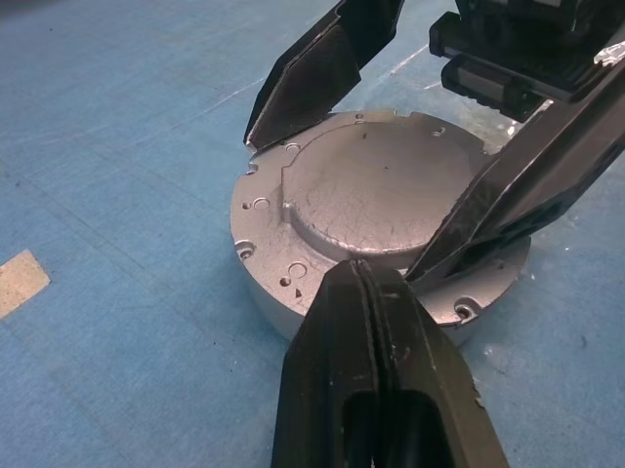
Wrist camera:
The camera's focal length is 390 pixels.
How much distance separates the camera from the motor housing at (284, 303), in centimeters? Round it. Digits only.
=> 10
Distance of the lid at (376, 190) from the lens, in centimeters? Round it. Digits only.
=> 11
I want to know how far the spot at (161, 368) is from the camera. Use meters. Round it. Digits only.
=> 0.13
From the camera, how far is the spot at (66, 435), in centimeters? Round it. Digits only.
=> 12
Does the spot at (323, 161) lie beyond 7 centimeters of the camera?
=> Yes
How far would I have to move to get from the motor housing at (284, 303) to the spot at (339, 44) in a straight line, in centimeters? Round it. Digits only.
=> 9
